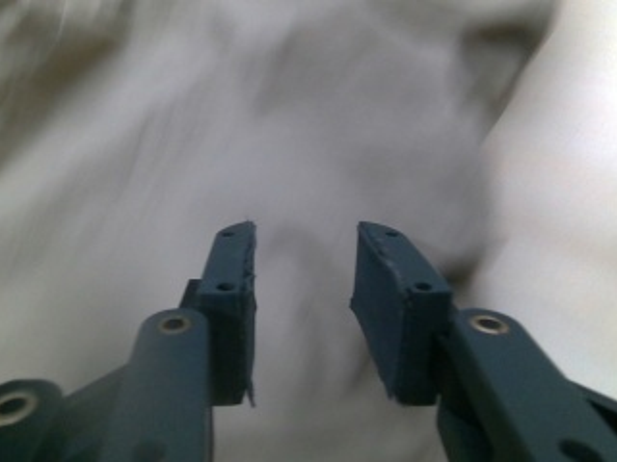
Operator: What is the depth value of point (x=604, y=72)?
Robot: 8.0 in
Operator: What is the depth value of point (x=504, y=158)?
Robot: 7.5 in
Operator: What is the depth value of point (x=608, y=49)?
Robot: 8.3 in
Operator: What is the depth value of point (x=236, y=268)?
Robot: 3.3 in
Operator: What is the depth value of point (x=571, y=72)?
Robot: 8.2 in
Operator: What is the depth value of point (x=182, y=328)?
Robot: 2.7 in
